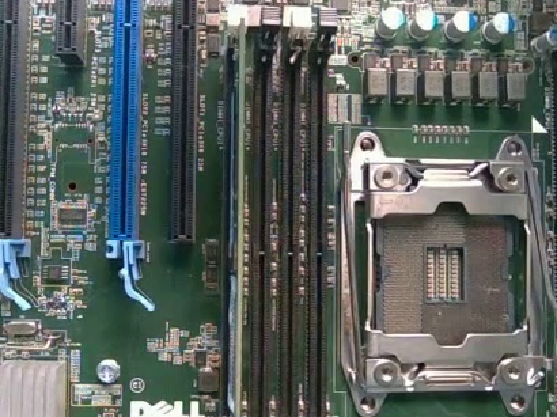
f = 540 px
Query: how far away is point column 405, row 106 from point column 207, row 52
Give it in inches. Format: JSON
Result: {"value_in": 3.0}
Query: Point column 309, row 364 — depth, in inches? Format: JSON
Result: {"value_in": 7.6}
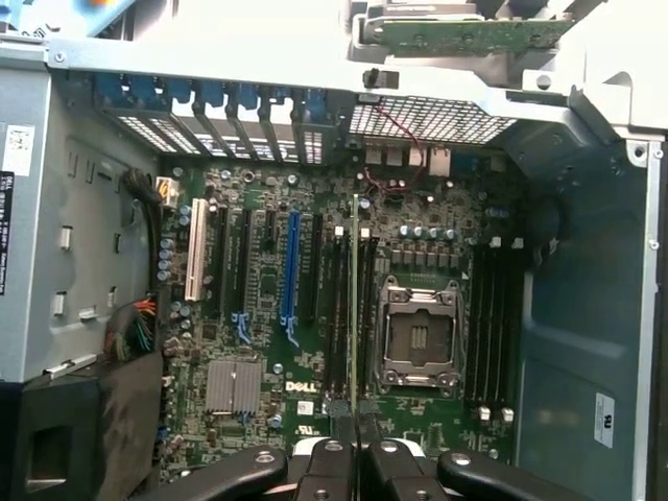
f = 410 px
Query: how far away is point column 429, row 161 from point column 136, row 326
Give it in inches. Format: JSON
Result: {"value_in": 10.5}
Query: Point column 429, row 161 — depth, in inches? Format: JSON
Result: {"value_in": 13.4}
